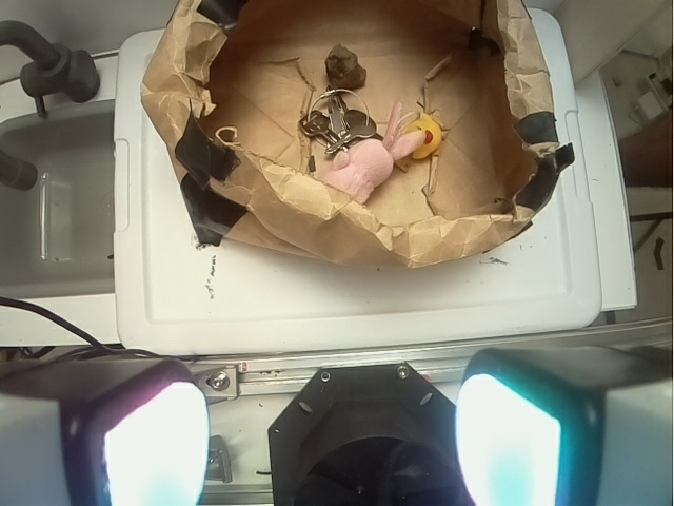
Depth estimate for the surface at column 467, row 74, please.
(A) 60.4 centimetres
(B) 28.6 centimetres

(B) 28.6 centimetres

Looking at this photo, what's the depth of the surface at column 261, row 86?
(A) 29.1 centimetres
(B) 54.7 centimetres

(A) 29.1 centimetres

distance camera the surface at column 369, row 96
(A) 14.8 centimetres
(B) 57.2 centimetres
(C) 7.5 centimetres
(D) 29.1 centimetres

(D) 29.1 centimetres

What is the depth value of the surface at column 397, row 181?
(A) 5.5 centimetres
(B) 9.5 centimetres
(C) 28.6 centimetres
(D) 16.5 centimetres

(C) 28.6 centimetres

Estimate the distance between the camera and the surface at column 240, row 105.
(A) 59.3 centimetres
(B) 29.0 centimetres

(B) 29.0 centimetres

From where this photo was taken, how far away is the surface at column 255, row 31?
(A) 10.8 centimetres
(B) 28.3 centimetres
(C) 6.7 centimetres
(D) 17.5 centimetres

(B) 28.3 centimetres

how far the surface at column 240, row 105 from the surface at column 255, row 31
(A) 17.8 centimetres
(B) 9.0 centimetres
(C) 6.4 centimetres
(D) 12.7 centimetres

(C) 6.4 centimetres

